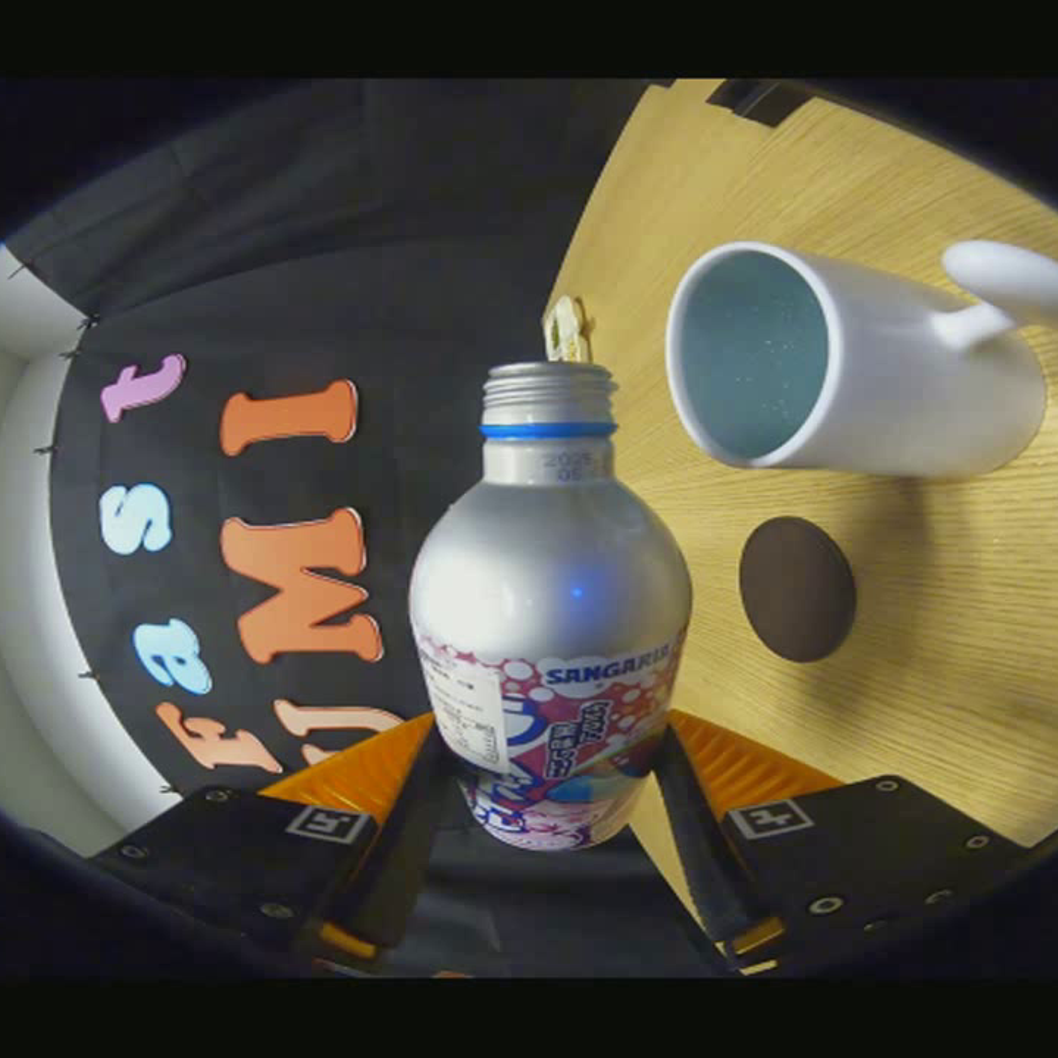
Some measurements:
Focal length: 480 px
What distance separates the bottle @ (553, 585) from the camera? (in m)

0.085 m.

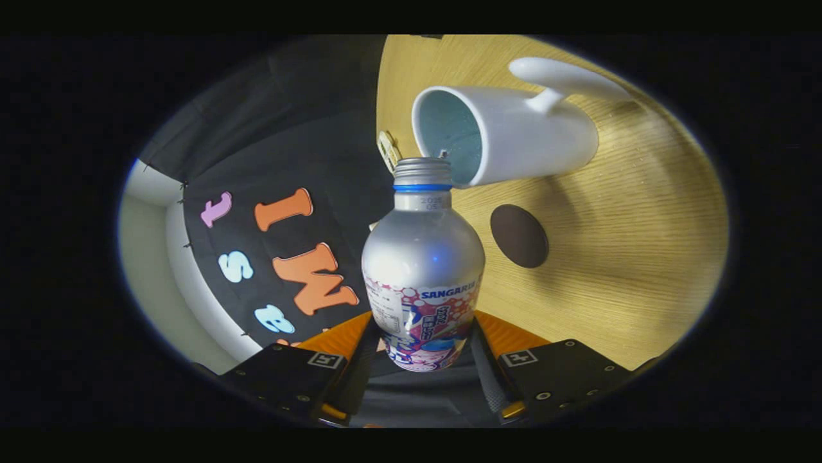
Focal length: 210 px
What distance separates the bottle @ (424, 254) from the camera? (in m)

0.086 m.

